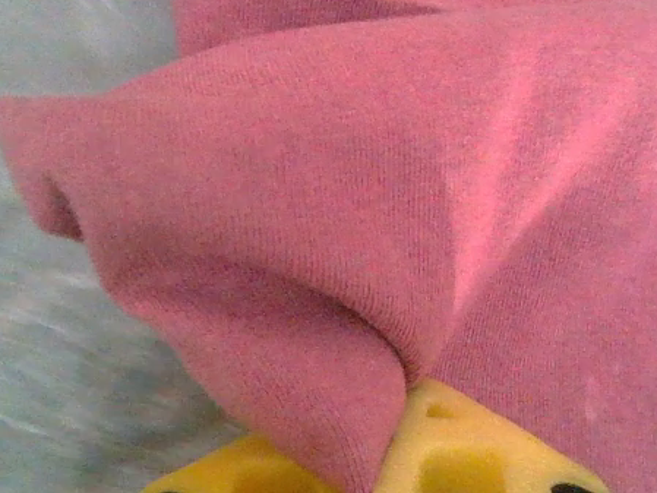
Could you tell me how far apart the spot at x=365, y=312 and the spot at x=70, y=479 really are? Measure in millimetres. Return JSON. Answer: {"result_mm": 63}
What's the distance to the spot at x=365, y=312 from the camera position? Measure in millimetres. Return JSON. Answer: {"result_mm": 78}
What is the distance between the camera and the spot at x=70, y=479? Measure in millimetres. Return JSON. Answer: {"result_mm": 103}
